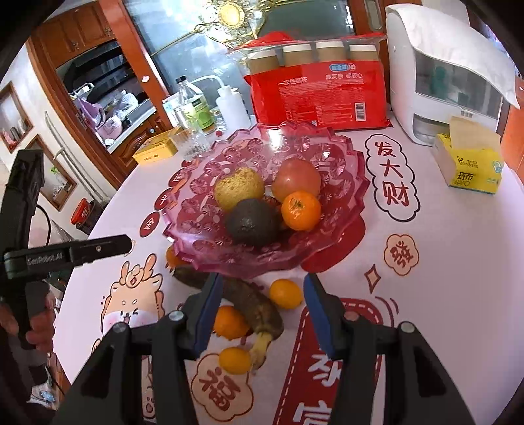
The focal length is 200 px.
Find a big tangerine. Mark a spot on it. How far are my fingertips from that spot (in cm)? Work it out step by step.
Where the fingertips would meet: pixel (264, 280), depth ≈ 12.9 cm
Big tangerine: pixel (301, 208), depth ≈ 20.8 cm
Forward = object depth - fingertip depth = 20.8 - 12.9 = 7.9 cm
Right of the fingertips ≈ 3.9 cm
Down from the fingertips ≈ -5.4 cm
Distance = sqrt(forward^2 + right^2 + down^2) = sqrt(7.9^2 + 3.9^2 + (-5.4)^2) = 10.3 cm
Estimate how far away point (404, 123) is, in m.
0.290
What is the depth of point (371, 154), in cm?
30.9
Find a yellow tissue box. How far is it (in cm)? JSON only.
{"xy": [159, 146], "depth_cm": 49.8}
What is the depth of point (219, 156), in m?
0.331
